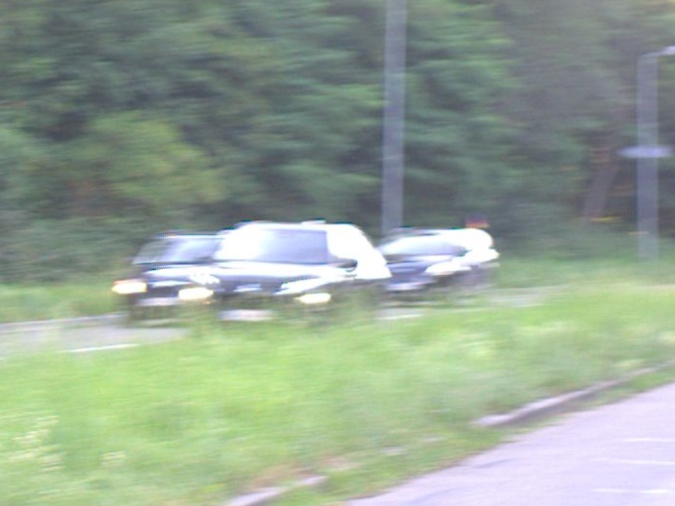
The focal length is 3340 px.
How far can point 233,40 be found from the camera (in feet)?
262

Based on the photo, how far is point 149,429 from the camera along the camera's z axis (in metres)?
17.7

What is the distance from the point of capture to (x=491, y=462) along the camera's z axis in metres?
22.6

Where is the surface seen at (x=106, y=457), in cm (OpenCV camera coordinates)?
(-116, 103, 1678)

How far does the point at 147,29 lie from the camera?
78468 millimetres

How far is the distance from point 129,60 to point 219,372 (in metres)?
53.3

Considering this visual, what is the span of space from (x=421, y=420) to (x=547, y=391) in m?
4.84

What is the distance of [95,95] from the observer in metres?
73.8

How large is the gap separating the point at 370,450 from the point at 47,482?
6149mm

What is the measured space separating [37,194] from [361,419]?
149ft

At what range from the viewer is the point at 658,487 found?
21.0 m

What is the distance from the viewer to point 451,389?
26.1 m

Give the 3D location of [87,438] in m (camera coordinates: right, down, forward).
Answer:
(-1.25, 0.92, 16.61)

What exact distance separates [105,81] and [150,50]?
1.65 m

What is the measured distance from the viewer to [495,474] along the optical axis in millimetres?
21684

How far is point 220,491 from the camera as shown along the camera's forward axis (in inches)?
687

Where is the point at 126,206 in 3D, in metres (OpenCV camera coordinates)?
(-4.70, -1.03, 74.56)

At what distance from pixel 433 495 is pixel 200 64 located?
5759cm
